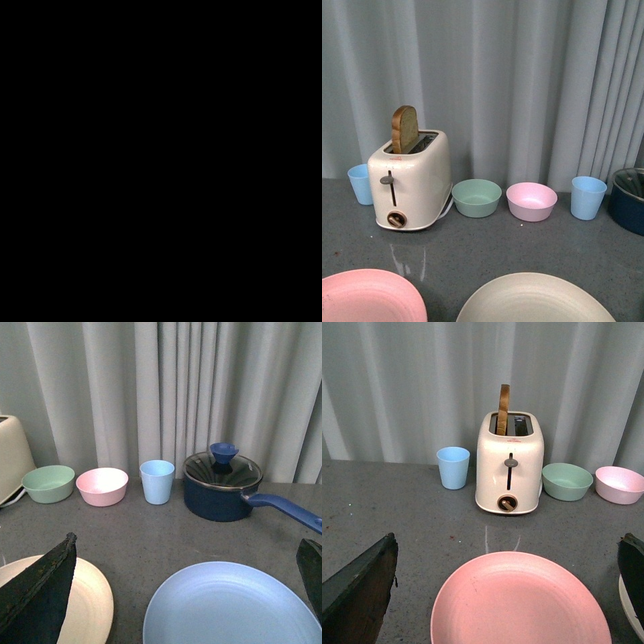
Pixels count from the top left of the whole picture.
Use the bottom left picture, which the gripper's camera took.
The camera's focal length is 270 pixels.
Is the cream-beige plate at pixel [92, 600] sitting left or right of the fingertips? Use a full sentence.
Compared with the jaws, the cream-beige plate at pixel [92, 600] is off to the left.
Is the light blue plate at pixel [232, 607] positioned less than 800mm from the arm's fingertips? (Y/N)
Y.
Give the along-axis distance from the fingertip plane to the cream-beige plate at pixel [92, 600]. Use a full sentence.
In the pointing direction, the distance still to close between the jaws and the cream-beige plate at pixel [92, 600] is 16.9cm.
